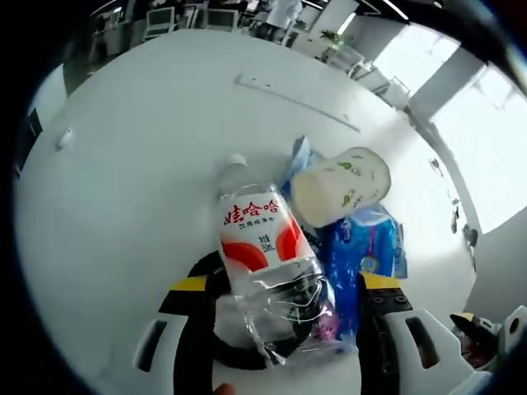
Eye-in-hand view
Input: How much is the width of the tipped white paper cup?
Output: My estimate is 5.4 centimeters.
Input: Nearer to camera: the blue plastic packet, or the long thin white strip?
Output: That's the blue plastic packet.
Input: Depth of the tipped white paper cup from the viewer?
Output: 13.5 centimeters.
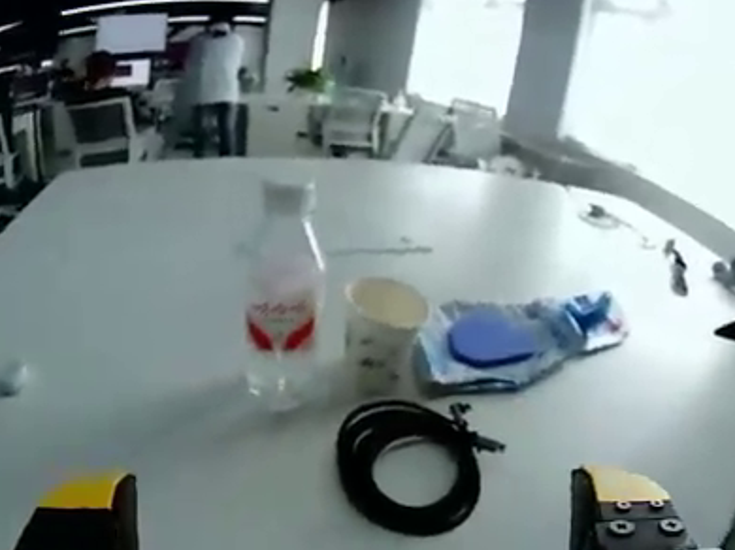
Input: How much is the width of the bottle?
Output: My estimate is 5.2 centimeters.
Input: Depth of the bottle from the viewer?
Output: 25.1 centimeters.
